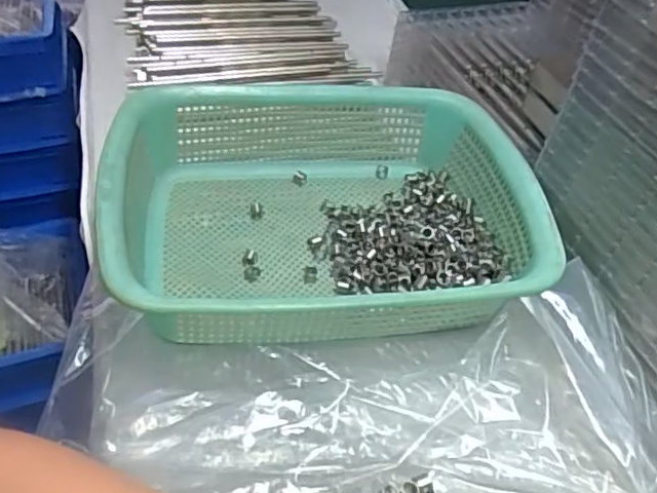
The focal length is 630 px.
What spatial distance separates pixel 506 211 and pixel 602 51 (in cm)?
13.4

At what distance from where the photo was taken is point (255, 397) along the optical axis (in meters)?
0.377

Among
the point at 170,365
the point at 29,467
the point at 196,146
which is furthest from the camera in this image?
the point at 196,146

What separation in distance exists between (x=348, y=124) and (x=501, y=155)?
0.426 ft

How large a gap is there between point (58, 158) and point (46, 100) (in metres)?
0.119

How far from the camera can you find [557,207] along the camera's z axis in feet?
1.479

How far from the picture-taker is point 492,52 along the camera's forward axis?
0.650 metres

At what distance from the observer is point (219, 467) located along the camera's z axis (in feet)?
1.183

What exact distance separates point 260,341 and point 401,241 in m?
0.138

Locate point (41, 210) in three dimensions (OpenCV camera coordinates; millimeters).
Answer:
(-554, -71, 1210)

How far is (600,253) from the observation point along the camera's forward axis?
0.416 meters

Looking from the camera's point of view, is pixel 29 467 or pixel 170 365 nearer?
pixel 29 467

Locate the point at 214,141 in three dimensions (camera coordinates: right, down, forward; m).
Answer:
(-0.096, -0.088, 0.525)

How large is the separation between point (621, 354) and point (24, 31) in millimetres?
1013

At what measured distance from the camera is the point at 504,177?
491 millimetres

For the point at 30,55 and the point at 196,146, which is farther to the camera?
the point at 30,55

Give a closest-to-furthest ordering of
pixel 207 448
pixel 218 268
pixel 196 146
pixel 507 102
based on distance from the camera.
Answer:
pixel 207 448
pixel 218 268
pixel 196 146
pixel 507 102

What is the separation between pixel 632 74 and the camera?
14.53 inches

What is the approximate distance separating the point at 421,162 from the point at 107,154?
0.273 m

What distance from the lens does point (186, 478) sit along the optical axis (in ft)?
1.169

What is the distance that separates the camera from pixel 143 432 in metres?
0.370

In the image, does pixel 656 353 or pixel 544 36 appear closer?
pixel 656 353

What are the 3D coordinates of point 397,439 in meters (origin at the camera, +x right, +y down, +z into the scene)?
(0.039, 0.109, 0.369)
